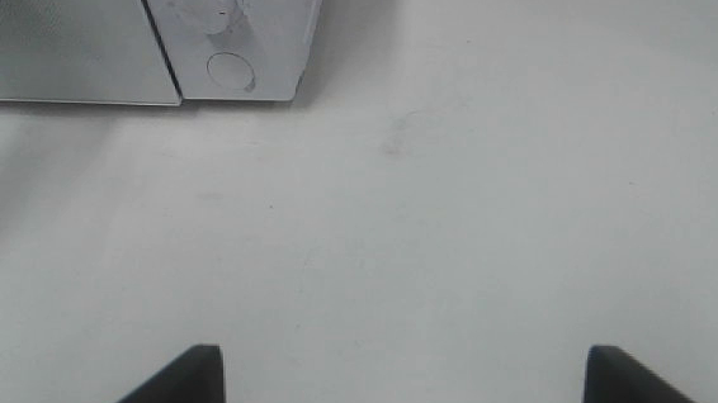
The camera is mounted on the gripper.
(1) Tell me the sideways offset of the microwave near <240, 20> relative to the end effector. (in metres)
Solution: Left 0.112 metres
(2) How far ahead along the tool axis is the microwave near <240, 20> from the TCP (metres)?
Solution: ~0.384 metres
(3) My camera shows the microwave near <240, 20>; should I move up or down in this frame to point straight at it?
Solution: Up
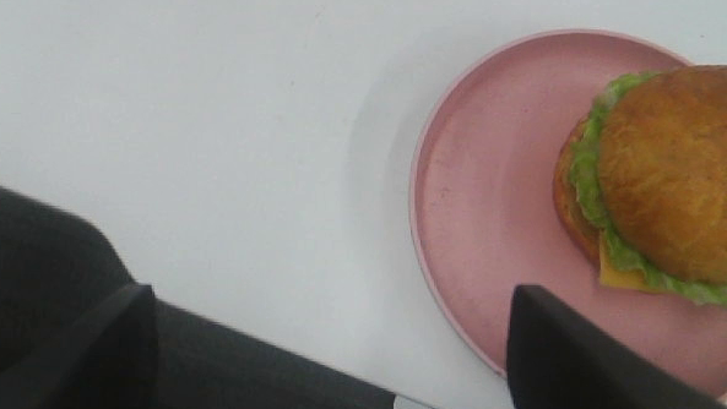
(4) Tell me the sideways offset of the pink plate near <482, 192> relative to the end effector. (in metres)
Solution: Right 0.085 metres
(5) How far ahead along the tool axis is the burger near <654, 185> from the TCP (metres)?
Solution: ~0.113 metres
